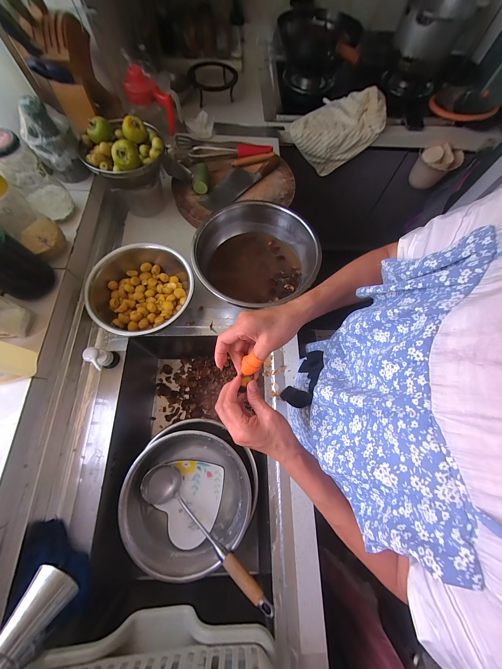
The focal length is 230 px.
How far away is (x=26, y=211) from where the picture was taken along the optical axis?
1.526 ft

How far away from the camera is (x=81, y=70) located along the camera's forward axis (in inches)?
22.39

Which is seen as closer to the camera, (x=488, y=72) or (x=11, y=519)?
(x=11, y=519)

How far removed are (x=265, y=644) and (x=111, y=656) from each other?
0.248 meters

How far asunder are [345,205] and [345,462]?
4.472 ft

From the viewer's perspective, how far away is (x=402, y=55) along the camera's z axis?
2.814 feet

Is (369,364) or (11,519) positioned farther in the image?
(11,519)

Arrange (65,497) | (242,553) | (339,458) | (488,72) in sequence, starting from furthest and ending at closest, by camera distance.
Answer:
(488,72) → (242,553) → (65,497) → (339,458)

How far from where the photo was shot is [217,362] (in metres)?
0.311

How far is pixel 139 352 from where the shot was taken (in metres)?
0.748

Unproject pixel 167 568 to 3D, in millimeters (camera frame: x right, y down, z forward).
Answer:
(-178, 502, 484)

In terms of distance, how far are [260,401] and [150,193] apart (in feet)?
2.258

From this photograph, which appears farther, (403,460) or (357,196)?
(357,196)

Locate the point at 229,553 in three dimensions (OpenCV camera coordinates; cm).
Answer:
(-4.4, 45.7, 46.9)

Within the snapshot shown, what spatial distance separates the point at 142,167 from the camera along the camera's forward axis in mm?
552

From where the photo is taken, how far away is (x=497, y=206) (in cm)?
22.3

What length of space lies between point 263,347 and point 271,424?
10.2cm

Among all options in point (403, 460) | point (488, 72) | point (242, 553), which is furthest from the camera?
point (488, 72)

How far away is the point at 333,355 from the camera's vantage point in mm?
336

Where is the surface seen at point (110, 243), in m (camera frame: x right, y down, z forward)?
(-0.421, -0.272, 0.676)

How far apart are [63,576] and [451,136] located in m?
1.644

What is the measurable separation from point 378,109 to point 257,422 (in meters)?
1.198

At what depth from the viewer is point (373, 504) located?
0.244 metres
